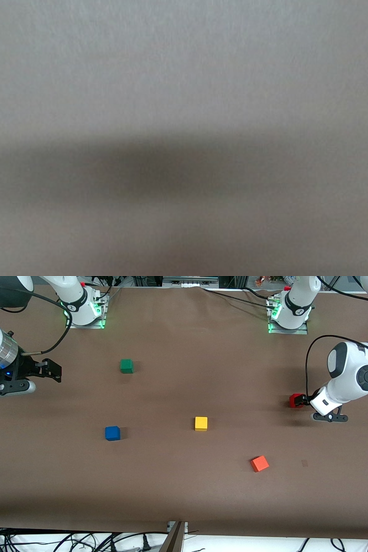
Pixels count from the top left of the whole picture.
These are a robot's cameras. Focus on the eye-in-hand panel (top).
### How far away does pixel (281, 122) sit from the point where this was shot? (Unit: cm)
21.5cm.

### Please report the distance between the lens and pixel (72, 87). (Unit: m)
0.208m.

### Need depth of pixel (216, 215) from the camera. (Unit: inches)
8.7in.

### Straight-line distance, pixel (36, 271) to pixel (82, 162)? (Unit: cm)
5.7cm.

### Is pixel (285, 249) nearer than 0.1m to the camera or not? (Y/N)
N.

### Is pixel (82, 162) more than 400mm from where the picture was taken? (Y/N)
N.

